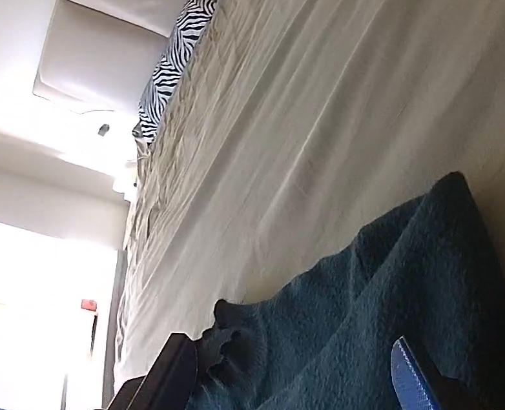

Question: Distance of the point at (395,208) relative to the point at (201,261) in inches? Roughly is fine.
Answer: roughly 13 inches

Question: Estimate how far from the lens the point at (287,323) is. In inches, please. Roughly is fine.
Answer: roughly 10 inches

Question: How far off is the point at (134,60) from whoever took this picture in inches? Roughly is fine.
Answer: roughly 67 inches

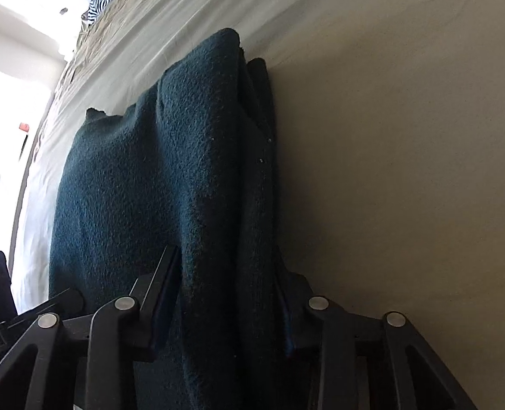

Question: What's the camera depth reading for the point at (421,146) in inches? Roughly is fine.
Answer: roughly 4 inches

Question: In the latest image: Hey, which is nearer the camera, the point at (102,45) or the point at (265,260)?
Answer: the point at (265,260)

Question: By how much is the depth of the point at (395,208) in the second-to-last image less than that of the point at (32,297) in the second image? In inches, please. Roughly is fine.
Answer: 7 inches

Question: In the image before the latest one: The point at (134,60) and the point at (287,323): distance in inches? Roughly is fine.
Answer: roughly 68 inches

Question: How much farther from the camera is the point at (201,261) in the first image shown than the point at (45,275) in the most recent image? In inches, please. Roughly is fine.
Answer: 6 inches

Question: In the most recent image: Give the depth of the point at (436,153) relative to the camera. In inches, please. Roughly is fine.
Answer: roughly 4 inches

